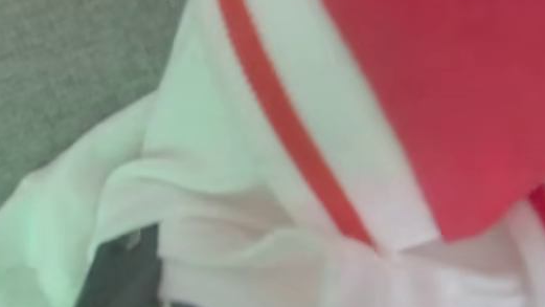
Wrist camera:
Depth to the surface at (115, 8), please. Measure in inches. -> approximately 3.1 inches
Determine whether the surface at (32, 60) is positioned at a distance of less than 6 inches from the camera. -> yes
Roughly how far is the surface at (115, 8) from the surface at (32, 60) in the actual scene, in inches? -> approximately 0.7 inches
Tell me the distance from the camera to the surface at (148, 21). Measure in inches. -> approximately 3.2 inches
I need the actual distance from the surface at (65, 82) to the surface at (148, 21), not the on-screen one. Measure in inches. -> approximately 0.7 inches
